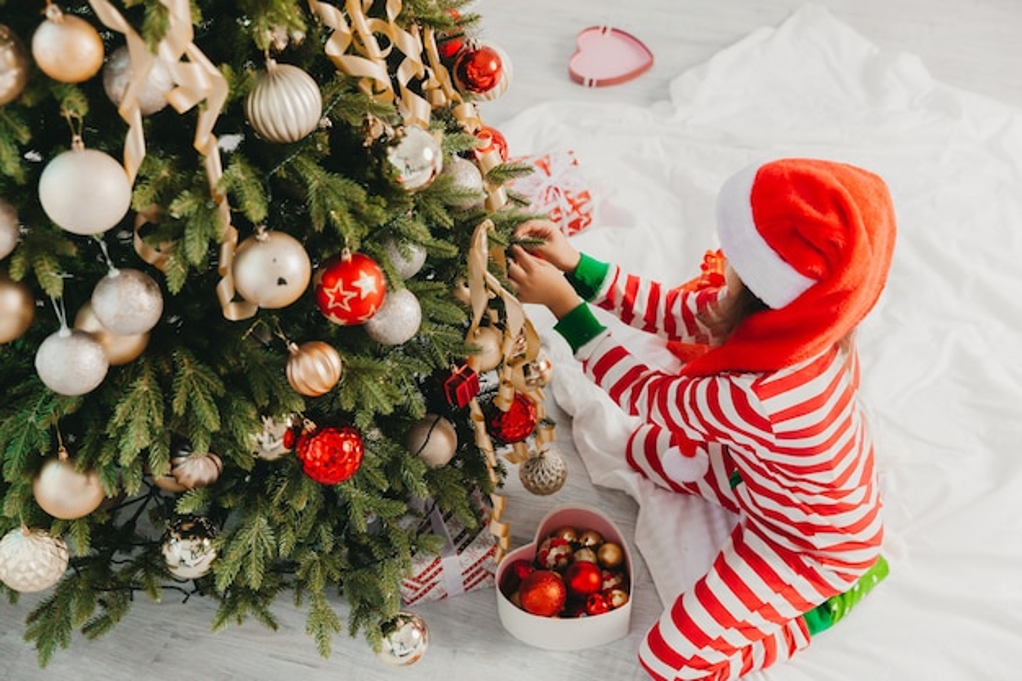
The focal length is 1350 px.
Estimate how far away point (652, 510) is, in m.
1.98
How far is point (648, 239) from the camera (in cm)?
234.1
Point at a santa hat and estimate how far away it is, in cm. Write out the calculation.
Location: (800, 258)
Edges: (755, 369), (839, 164)
Size in the image = √((839 - 755)² + (369 - 164)²) = 222 px
Actual size ≈ 24.7 cm
Distance from the camera = focal length · actual size / size in the image = 1350 · 24.7 / 222 = 150.2 cm
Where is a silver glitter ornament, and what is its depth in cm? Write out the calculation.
Location: (71, 361)
Edges: (36, 351), (106, 371)
Size in the image = √((106 - 36)² + (371 - 351)²) = 73 px
Actual size ≈ 7.1 cm
Distance from the camera = focal length · actual size / size in the image = 1350 · 7.1 / 73 = 131.3 cm
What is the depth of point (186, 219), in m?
1.32
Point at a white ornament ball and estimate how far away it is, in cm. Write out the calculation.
Location: (85, 191)
Edges: (39, 178), (129, 203)
Size in the image = √((129 - 39)² + (203 - 178)²) = 93 px
Actual size ≈ 8.5 cm
Distance from the camera = focal length · actual size / size in the image = 1350 · 8.5 / 93 = 123.4 cm
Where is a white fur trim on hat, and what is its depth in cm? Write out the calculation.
Location: (753, 245)
Edges: (724, 183), (782, 306)
Size in the image = √((782 - 724)² + (306 - 183)²) = 136 px
Actual size ≈ 15.4 cm
Distance from the camera = focal length · actual size / size in the image = 1350 · 15.4 / 136 = 152.9 cm
